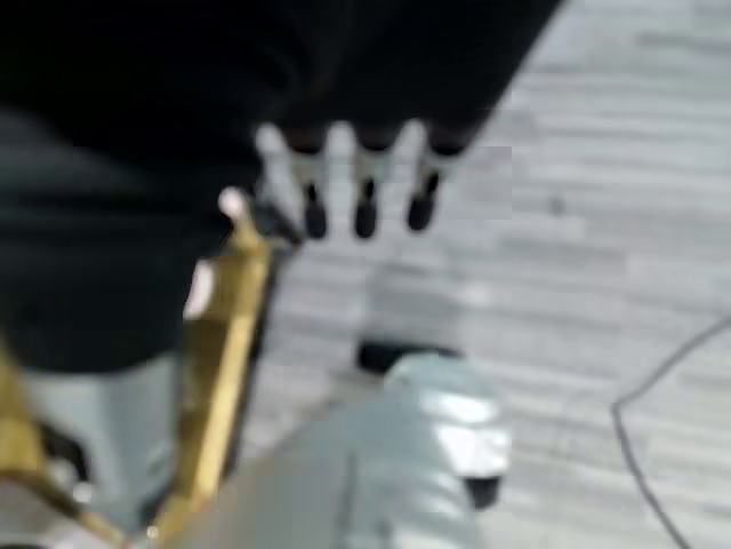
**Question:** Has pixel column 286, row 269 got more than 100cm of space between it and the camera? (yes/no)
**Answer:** No.

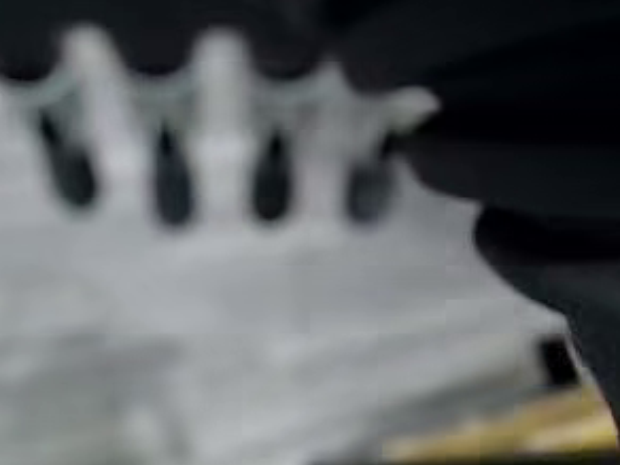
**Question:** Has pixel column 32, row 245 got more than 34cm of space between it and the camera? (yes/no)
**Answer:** Yes.

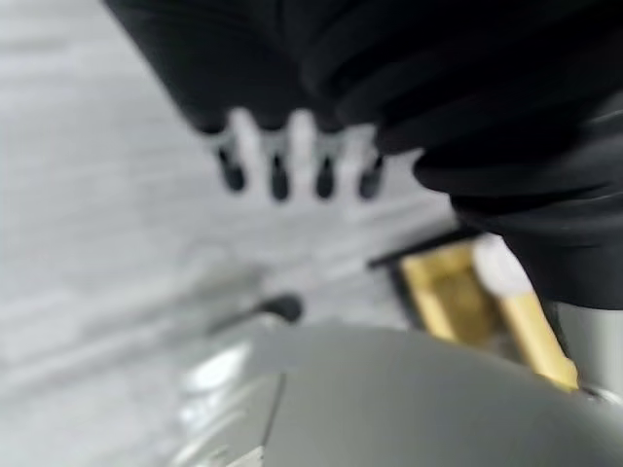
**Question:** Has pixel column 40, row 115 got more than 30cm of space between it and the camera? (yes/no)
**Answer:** Yes.

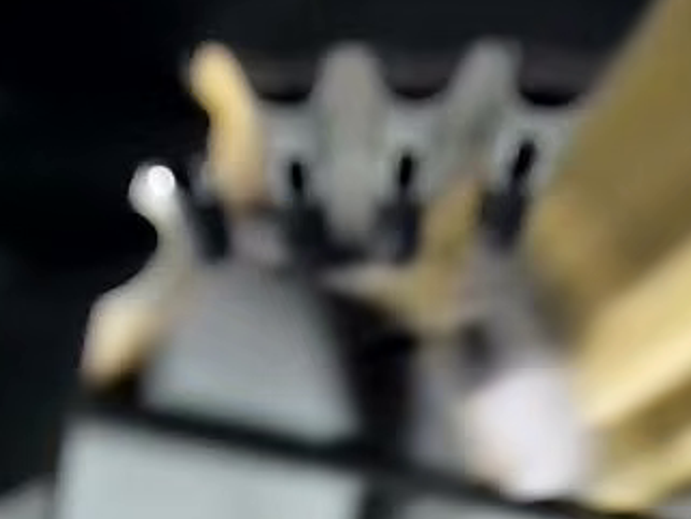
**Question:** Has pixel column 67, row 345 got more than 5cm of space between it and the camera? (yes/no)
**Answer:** Yes.

